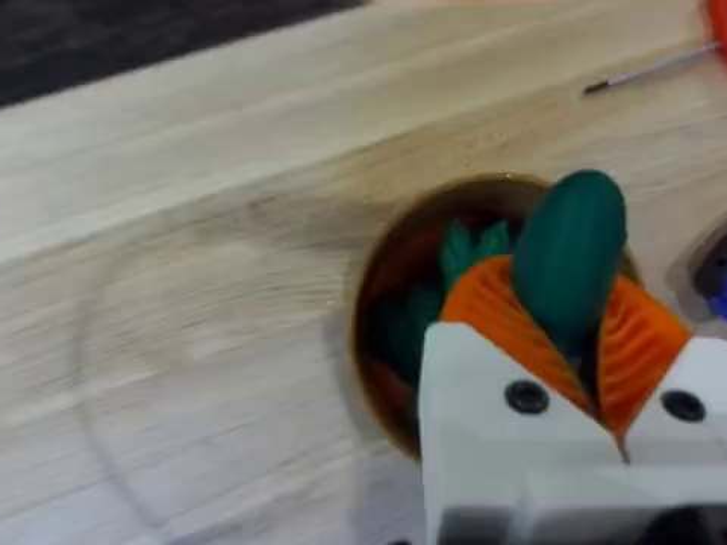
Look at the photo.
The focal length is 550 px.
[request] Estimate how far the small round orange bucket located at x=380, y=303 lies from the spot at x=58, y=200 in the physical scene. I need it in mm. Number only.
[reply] 197
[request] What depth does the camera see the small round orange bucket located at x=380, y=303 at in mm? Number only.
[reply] 302
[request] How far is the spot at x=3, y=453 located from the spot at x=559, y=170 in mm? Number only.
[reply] 357
